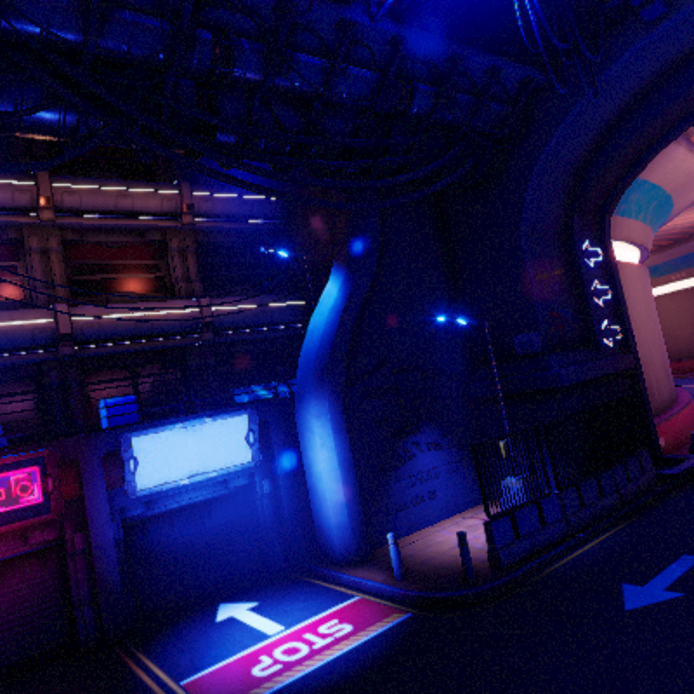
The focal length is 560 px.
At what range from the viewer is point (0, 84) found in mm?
9126

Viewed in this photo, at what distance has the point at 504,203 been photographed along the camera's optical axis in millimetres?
17759

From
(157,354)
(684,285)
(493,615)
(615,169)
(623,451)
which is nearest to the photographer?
(493,615)

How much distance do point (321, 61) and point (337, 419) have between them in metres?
8.87

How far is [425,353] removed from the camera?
18.3 metres

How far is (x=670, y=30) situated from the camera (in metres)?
14.0

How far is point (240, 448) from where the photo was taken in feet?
50.4

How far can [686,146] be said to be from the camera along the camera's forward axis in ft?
67.4

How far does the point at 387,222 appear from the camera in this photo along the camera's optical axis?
1824cm

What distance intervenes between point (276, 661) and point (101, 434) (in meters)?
6.64

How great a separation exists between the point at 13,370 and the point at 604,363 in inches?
750

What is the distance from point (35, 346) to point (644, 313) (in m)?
23.6

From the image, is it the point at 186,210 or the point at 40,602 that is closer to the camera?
the point at 40,602

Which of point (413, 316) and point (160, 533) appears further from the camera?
point (413, 316)

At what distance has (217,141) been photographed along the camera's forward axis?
11972 mm

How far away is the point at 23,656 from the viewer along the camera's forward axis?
12421 mm

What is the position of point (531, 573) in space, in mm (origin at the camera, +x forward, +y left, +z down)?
(12465, -4041, 4973)

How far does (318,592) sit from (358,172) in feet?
36.0

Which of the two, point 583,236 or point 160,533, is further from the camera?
point 583,236

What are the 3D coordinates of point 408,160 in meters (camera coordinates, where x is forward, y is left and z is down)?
(14.91, -1.63, -5.03)

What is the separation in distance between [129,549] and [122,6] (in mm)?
12253

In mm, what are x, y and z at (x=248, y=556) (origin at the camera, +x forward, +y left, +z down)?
(16055, 2865, 6028)

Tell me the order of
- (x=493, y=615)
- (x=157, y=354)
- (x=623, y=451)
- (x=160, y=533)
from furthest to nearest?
1. (x=157, y=354)
2. (x=623, y=451)
3. (x=160, y=533)
4. (x=493, y=615)
